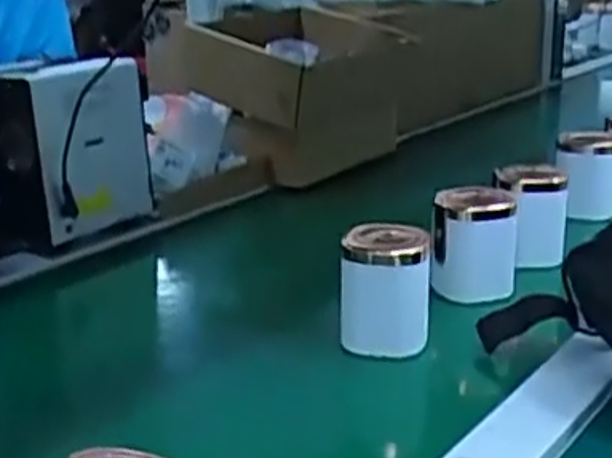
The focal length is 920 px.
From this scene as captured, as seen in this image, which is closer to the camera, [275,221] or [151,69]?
[275,221]

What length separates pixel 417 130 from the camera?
4.029ft

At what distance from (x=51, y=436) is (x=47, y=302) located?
0.12 meters

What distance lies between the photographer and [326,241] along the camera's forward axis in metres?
0.90

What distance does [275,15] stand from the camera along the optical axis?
1175 millimetres

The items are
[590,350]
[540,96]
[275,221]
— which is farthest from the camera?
[540,96]

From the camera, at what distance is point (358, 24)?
43.56 inches

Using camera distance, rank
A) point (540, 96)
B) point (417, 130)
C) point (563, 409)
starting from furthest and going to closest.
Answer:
point (540, 96) > point (417, 130) > point (563, 409)

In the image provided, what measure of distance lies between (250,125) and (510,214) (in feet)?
1.37

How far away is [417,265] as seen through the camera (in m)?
0.57

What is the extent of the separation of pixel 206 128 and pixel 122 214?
151 millimetres

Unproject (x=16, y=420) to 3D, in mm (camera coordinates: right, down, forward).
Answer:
(-242, 160, 759)

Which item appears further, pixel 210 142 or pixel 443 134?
pixel 443 134

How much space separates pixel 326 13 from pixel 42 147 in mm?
513

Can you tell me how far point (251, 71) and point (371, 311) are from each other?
0.45 metres

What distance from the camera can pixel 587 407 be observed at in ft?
1.65

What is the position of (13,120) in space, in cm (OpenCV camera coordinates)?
(-23.6, -8.8, 73.3)

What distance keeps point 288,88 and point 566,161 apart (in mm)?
281

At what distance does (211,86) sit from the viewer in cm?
105.4

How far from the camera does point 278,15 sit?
117.6cm

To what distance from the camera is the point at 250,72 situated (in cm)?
96.5

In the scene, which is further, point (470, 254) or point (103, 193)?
point (103, 193)

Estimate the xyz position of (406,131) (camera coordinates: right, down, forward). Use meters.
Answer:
(0.131, -0.127, 1.209)
